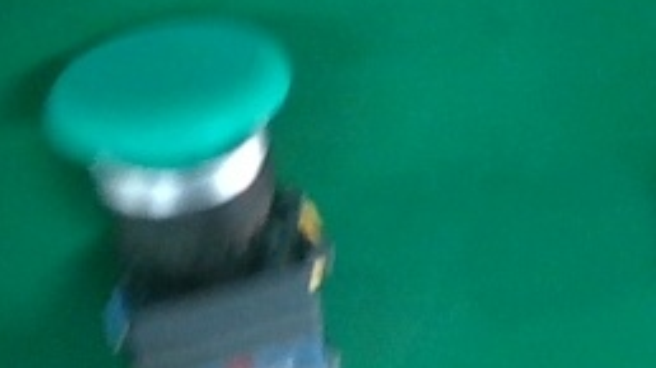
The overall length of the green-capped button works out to 4.2cm.
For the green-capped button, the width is 2.6cm.
